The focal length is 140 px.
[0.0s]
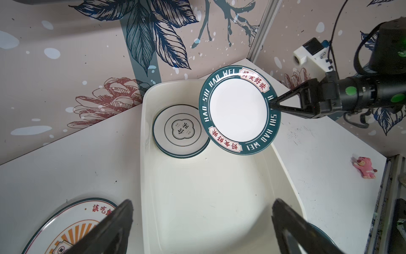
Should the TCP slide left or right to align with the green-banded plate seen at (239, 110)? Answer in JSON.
{"result": "right"}
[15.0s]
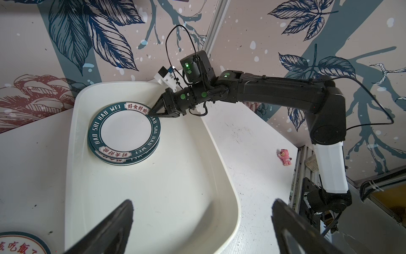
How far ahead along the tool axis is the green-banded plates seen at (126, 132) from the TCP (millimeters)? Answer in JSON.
{"result_mm": 312}
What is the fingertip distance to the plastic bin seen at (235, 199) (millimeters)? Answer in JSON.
{"result_mm": 302}
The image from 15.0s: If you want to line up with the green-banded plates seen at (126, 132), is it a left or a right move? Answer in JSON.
{"result": "left"}
